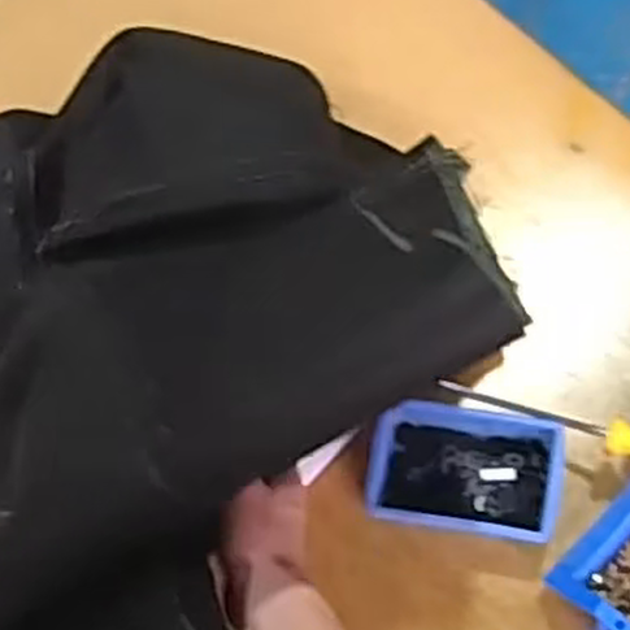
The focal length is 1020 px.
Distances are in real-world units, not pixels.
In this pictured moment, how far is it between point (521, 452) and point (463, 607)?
128mm

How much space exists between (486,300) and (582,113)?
45.0cm

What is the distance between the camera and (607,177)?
0.881 metres

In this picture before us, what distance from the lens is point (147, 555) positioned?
1.840 ft

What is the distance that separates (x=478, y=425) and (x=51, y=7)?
55.7 cm

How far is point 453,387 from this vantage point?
2.705 feet

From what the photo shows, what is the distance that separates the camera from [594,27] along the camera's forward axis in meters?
1.659

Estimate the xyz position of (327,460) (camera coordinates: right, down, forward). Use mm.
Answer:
(10, 110, 766)

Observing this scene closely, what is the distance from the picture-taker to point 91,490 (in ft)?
1.845

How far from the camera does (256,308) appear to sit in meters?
0.620

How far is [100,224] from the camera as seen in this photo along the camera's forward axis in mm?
669

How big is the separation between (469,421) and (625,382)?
13.4 cm

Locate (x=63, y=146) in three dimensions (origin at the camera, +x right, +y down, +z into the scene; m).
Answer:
(-0.166, -0.111, 0.730)

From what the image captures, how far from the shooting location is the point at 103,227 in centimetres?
66.6

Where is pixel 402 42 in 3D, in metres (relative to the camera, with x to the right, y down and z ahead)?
(0.080, -0.241, 0.935)

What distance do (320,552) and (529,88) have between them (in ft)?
1.456

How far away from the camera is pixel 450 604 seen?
759 mm
